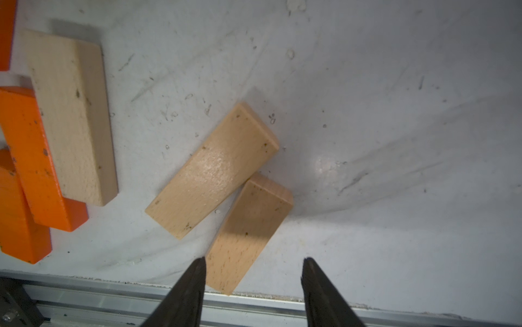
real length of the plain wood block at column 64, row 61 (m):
0.09
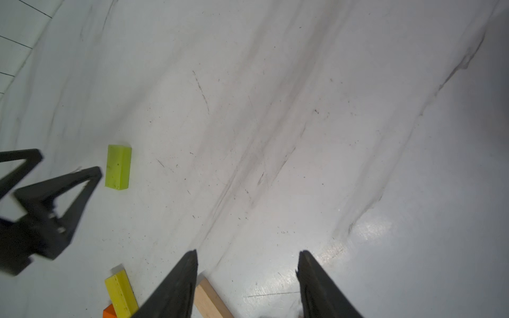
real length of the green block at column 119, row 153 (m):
0.06
